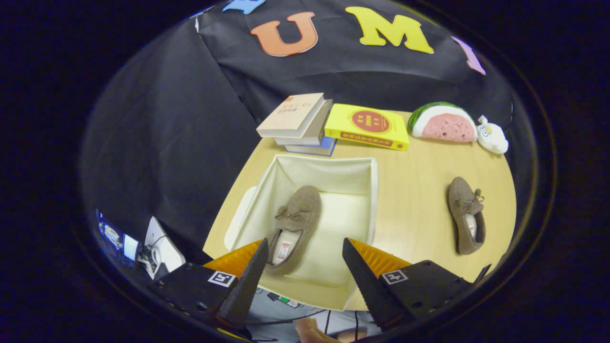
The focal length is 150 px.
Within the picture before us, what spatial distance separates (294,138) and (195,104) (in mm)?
664

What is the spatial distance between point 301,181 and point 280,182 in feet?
0.164

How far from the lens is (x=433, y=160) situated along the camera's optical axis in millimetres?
363

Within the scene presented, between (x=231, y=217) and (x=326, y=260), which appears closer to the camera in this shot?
(x=326, y=260)

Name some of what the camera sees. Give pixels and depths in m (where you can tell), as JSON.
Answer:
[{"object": "wooden table", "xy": [410, 190], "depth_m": 0.329}, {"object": "blue book", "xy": [312, 148], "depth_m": 0.471}, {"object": "brown fuzzy slipper", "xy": [293, 224], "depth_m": 0.294}, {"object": "open cream fabric storage box", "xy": [324, 171], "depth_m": 0.289}, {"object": "small devices", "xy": [128, 247]}]

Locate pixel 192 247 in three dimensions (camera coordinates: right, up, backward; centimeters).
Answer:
(-78.8, -57.4, -67.7)

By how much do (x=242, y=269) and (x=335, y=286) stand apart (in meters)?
0.253

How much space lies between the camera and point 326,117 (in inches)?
19.64

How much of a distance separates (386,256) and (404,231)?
242 millimetres

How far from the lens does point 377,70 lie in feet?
1.593

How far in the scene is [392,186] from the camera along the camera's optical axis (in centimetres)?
35.1

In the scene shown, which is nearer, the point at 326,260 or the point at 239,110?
the point at 326,260

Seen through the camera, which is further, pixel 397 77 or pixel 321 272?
pixel 397 77

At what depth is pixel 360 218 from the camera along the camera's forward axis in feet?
1.012

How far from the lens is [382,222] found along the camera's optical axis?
0.302 metres

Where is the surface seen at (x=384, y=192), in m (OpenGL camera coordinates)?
(0.186, -0.053, -0.347)

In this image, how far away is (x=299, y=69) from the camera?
22.92 inches

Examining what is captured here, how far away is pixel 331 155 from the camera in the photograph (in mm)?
465
